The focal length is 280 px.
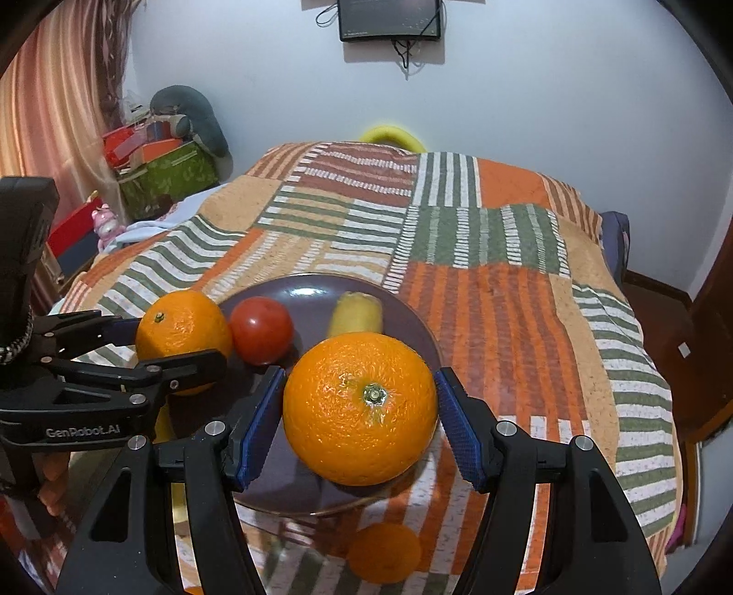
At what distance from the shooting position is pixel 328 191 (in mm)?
401

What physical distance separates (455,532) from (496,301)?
7.93 inches

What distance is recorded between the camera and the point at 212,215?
1.200ft

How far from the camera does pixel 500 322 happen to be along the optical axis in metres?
0.223

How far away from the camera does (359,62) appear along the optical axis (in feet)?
2.802

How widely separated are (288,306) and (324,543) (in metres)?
0.180

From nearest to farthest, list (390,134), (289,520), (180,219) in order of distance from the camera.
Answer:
1. (289,520)
2. (180,219)
3. (390,134)

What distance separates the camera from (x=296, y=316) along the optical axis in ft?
0.746

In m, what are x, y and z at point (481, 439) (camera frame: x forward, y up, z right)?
(0.070, -0.039, 0.036)

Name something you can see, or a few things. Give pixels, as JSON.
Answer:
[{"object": "smaller orange fruit", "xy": [385, 552]}]

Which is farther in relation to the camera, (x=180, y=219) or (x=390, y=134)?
(x=390, y=134)

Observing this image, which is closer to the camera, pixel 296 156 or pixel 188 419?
pixel 188 419

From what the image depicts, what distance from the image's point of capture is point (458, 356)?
7.94 inches

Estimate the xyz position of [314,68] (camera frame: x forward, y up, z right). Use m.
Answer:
(0.908, 1.023, -0.188)

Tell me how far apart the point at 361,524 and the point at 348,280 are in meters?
0.188

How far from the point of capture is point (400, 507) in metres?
0.130

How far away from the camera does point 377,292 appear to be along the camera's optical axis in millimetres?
234

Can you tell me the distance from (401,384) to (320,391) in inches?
1.12
